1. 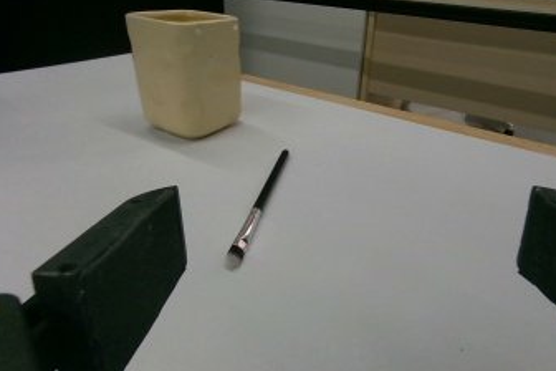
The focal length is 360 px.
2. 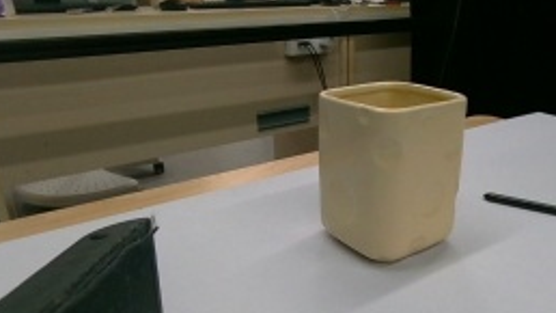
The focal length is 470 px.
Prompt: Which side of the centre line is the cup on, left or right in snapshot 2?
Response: Right

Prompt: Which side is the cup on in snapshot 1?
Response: Left

